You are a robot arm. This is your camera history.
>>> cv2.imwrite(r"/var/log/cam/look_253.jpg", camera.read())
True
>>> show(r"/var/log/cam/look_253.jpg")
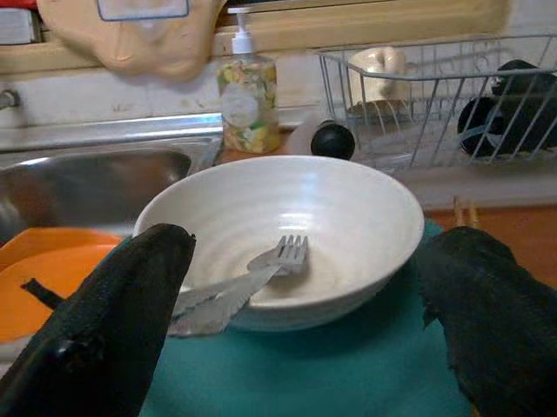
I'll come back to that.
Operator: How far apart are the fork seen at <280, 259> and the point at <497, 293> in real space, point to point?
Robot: about 18.1 cm
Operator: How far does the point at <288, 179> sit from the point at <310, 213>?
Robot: about 3.2 cm
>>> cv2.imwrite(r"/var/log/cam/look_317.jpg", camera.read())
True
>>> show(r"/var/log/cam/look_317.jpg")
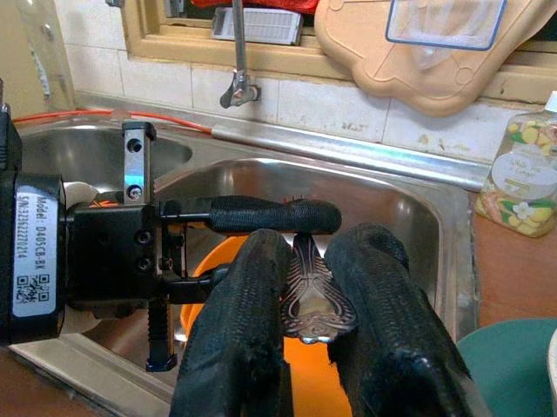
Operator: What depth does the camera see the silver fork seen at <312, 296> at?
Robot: about 9.2 cm
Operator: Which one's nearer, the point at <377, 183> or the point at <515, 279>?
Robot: the point at <515, 279>
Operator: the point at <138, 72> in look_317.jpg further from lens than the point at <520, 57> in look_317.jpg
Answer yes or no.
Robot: yes
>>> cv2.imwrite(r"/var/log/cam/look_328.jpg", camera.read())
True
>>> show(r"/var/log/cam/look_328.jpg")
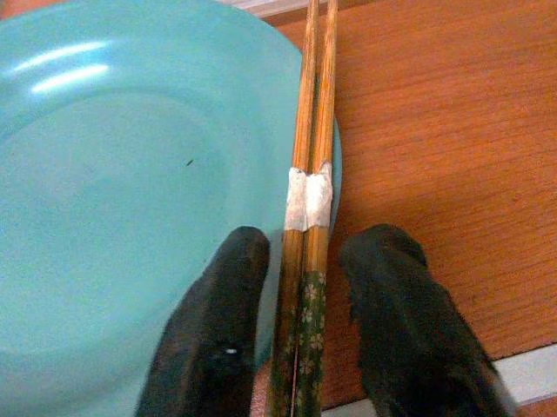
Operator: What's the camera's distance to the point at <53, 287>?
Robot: about 13.4 cm
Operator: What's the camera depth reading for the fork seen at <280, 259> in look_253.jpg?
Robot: about 24.2 cm
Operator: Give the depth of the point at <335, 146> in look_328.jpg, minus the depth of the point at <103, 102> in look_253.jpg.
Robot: -47.5 cm
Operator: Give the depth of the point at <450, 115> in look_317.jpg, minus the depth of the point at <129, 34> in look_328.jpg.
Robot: 31.4 cm
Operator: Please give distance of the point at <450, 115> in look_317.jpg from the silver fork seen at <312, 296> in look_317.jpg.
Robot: about 49.8 cm
